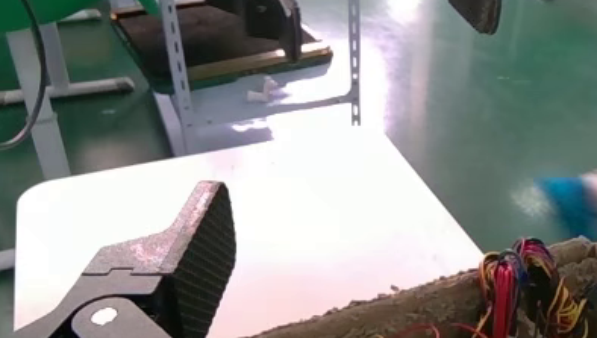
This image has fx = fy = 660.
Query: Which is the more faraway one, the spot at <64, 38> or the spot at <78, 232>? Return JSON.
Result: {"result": "spot at <64, 38>"}
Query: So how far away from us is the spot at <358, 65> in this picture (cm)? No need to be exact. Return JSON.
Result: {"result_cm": 181}
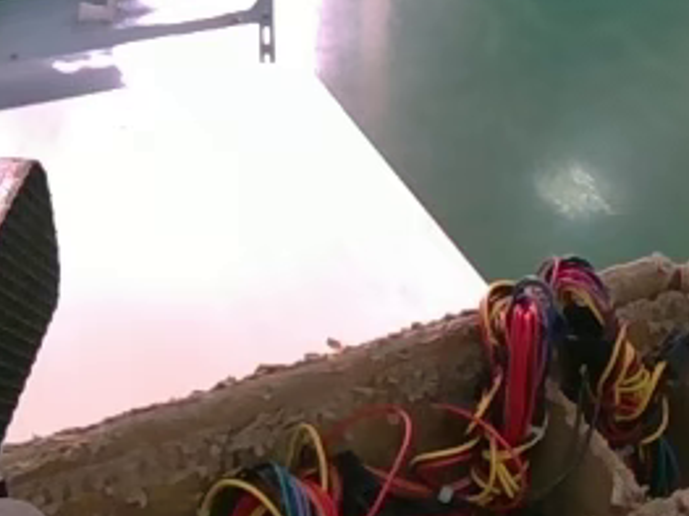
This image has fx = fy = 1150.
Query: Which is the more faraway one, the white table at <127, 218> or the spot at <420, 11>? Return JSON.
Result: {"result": "spot at <420, 11>"}
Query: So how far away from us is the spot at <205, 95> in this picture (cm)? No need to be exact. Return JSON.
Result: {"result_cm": 111}
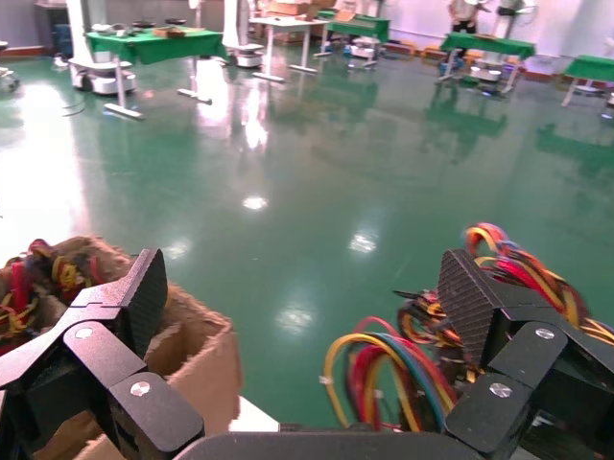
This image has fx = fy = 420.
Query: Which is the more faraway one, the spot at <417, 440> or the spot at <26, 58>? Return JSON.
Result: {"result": "spot at <26, 58>"}
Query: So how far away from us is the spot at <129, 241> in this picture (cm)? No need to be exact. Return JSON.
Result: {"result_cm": 205}
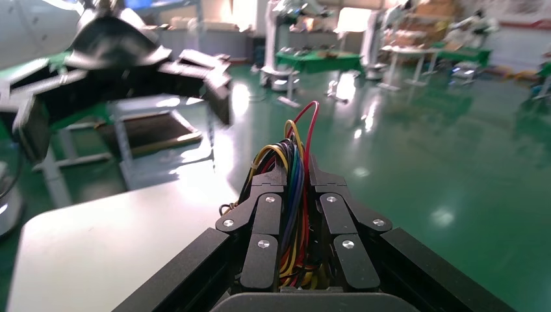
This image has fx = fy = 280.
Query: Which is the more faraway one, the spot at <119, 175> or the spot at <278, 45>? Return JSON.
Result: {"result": "spot at <278, 45>"}
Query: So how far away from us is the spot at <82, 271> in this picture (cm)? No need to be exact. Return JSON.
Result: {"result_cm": 67}
